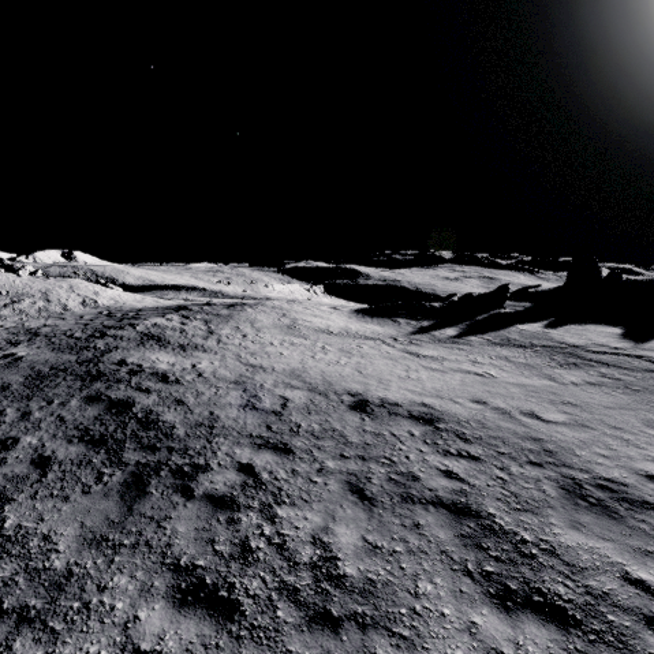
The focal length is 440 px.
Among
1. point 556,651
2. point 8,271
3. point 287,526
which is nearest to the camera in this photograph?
point 556,651

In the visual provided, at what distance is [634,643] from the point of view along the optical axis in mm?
4953

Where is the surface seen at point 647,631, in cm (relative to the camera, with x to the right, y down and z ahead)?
(385, 365, 509)

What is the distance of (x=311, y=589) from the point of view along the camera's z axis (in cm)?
599

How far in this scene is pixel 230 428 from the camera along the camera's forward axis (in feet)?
35.8

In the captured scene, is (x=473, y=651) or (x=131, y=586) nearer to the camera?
(x=473, y=651)

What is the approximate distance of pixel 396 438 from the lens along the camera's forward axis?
34.1 ft

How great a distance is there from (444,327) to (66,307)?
27.4 metres

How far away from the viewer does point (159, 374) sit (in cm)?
1498

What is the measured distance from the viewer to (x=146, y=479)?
8.66 m

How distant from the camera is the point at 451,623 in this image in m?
5.36

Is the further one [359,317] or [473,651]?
[359,317]

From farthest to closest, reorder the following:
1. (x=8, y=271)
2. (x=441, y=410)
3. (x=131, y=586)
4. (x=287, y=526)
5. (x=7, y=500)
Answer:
1. (x=8, y=271)
2. (x=441, y=410)
3. (x=7, y=500)
4. (x=287, y=526)
5. (x=131, y=586)

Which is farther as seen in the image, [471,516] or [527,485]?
[527,485]

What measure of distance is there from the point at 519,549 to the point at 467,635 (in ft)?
6.19

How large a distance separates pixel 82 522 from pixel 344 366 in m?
10.7

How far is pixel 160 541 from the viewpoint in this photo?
700 centimetres

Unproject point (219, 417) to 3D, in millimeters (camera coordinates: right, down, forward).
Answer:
(-2723, 2309, 11561)

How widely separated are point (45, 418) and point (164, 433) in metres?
3.26

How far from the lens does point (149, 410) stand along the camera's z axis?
1189 centimetres

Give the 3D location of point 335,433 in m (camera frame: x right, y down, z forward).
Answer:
(0.23, 2.58, 10.71)

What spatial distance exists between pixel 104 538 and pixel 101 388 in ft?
23.8

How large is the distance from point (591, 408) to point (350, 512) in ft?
30.5
